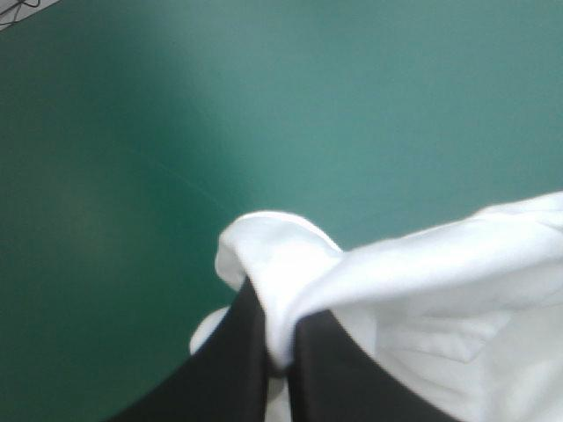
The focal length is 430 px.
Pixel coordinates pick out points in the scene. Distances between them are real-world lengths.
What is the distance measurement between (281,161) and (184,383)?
327mm

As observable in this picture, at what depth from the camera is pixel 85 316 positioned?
376 mm

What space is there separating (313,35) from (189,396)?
40.6 centimetres

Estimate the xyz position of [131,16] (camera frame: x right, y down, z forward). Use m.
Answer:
(-0.156, -0.185, 0.469)

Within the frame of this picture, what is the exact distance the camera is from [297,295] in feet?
0.328

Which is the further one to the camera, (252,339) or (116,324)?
(116,324)

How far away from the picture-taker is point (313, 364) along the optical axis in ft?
0.243

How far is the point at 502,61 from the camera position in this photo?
386 mm

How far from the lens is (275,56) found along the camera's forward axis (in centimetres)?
42.5

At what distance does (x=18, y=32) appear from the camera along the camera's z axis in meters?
0.487

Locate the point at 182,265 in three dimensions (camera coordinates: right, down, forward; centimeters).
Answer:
(-8.2, 6.5, 37.6)

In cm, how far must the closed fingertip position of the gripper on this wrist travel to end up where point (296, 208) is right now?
25.5

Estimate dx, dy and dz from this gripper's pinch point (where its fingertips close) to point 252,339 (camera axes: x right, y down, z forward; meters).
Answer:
(-0.006, -0.003, -0.038)

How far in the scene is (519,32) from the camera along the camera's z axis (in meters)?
0.392

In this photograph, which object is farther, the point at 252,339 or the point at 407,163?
the point at 407,163

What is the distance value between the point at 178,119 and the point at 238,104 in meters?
0.061

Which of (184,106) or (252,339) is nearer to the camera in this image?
(252,339)

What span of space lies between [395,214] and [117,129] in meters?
0.275

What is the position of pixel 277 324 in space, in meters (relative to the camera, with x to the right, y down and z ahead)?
(0.000, 0.029, 0.093)

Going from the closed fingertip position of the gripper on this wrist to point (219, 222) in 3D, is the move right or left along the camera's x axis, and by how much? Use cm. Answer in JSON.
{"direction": "left", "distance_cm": 5.3}

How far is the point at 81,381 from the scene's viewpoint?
360 mm

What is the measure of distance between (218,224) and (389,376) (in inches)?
12.54

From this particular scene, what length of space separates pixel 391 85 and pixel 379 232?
0.449ft

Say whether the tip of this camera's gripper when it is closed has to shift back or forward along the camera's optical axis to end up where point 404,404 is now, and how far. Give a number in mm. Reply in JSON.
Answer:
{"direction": "back", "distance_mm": 58}

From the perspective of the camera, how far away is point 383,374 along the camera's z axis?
7.1 cm
